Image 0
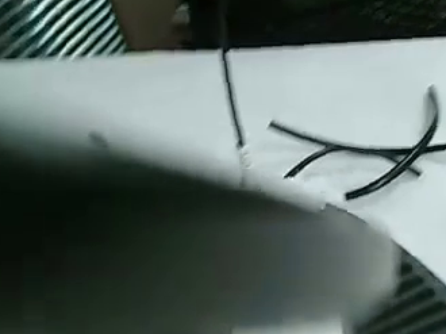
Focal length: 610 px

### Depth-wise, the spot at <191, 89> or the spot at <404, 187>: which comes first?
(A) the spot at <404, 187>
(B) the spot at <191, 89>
A

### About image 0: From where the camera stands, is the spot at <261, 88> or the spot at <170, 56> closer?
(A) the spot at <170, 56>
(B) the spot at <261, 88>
B

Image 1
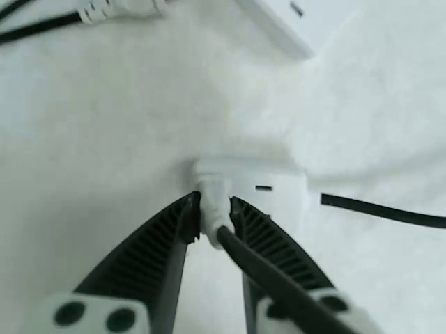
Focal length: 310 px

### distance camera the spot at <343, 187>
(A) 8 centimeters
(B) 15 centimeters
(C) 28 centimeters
B

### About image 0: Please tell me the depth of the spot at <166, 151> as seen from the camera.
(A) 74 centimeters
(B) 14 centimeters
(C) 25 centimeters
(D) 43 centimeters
D

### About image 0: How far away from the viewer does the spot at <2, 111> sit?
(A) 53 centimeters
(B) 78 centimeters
A

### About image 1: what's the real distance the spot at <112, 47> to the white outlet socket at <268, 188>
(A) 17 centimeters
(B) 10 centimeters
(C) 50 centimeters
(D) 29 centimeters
B

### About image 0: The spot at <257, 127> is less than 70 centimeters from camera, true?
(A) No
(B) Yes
B

